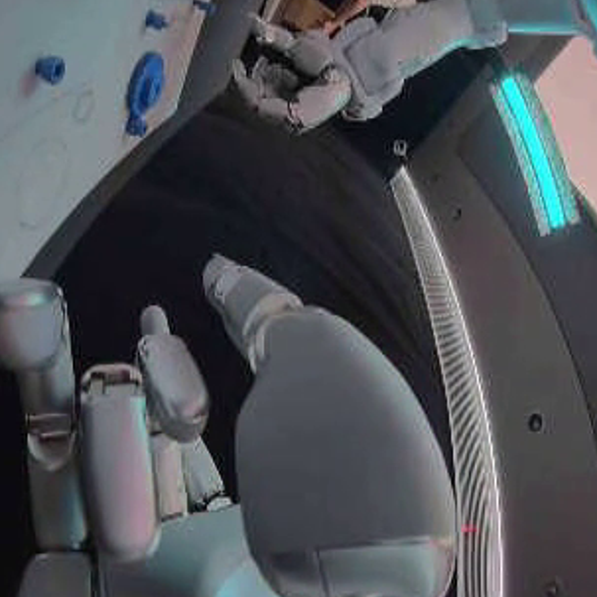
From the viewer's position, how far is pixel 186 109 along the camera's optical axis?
45.8 cm

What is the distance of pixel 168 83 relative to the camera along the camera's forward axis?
30.4 centimetres

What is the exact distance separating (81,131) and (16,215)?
84 millimetres

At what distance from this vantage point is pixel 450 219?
7.888 ft

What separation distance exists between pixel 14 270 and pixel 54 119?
4.02 inches

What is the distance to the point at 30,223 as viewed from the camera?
5.29 inches

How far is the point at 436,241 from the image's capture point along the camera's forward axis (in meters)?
2.486

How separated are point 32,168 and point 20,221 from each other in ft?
0.114

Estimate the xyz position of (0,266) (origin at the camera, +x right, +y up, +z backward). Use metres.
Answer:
(-0.208, 0.030, -0.110)

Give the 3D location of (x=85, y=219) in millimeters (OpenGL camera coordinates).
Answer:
(-247, 88, -246)

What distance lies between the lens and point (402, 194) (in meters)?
3.157

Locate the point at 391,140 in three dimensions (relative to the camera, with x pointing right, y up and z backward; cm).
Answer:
(117.1, 153.9, -305.6)

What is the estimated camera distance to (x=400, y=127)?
9.659ft

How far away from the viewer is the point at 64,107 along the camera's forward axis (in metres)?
0.126

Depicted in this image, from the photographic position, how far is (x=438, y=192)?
2.630 m
